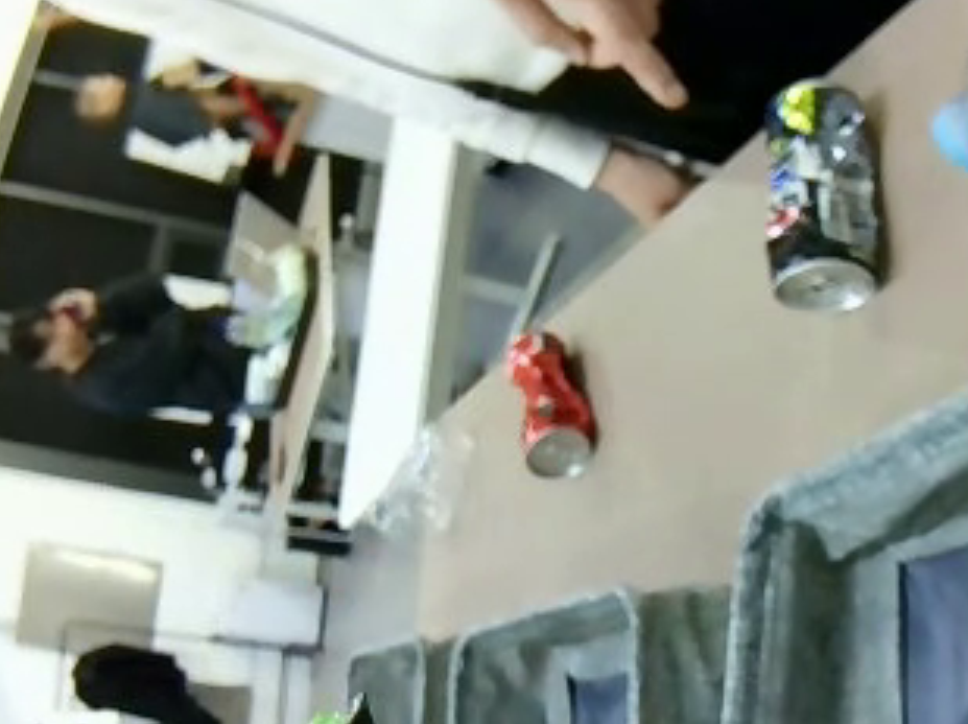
- Am I right that the dark can seen at column 822, row 148 is wider than 8 cm?
- no
